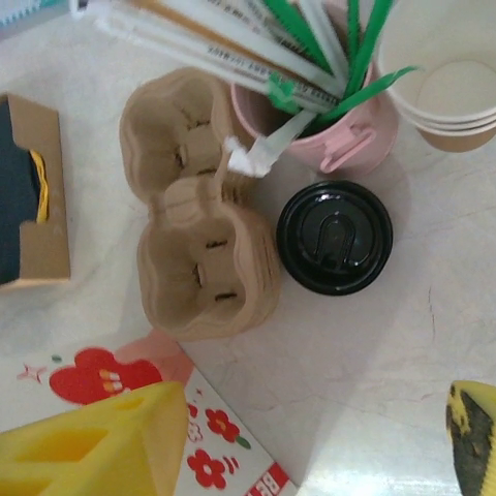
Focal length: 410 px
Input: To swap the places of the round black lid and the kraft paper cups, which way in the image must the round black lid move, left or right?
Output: right
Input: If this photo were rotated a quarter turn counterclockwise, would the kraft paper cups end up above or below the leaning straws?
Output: above
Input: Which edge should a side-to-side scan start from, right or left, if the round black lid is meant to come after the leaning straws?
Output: left
